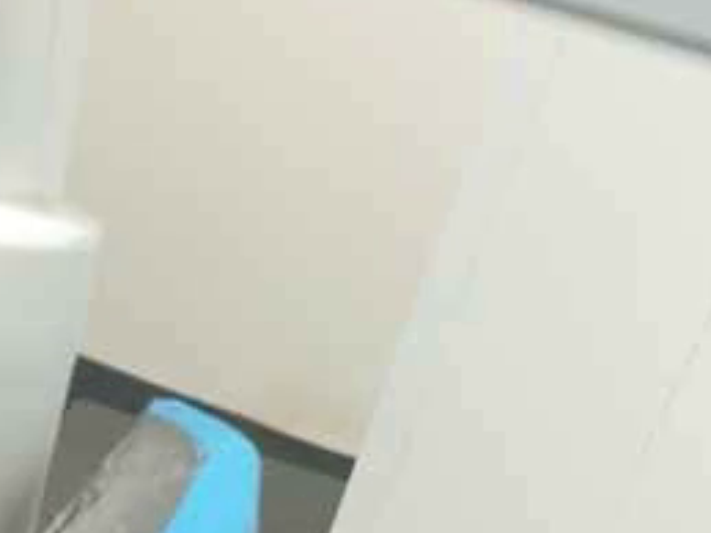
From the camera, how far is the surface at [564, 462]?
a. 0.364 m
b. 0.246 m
a

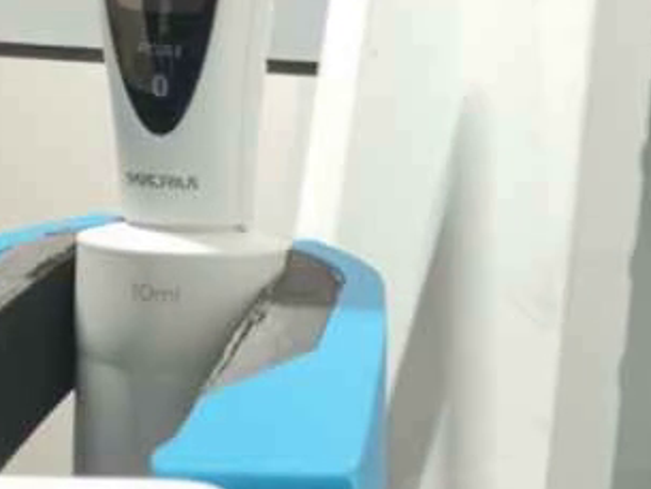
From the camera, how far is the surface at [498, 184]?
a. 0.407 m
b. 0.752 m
a

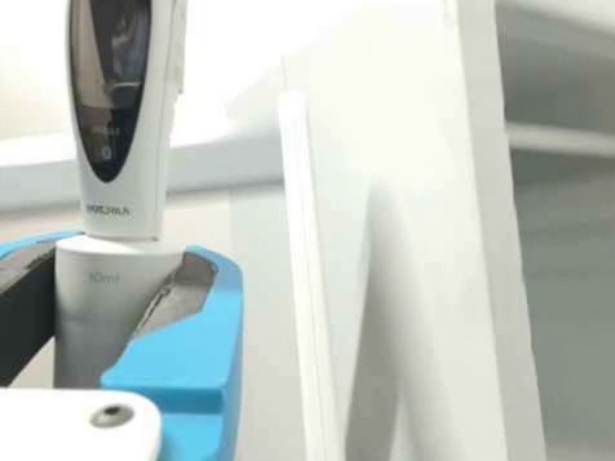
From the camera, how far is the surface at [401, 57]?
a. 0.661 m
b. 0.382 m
b

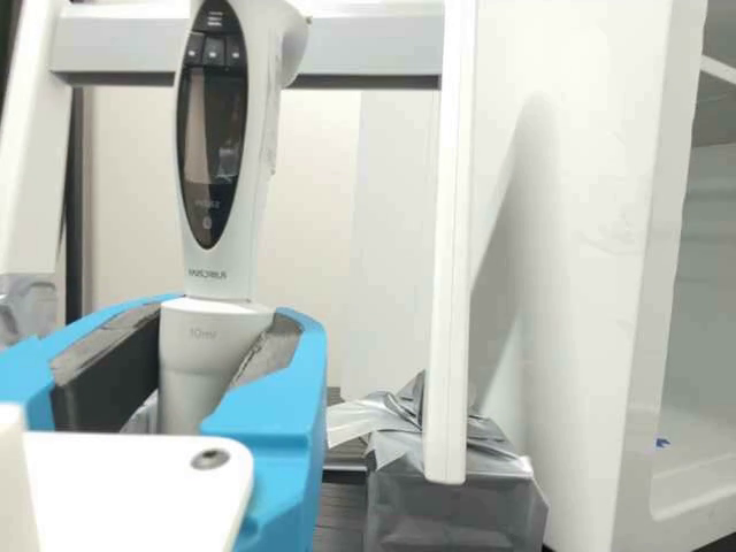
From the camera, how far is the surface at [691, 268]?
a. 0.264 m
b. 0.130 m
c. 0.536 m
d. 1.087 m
c

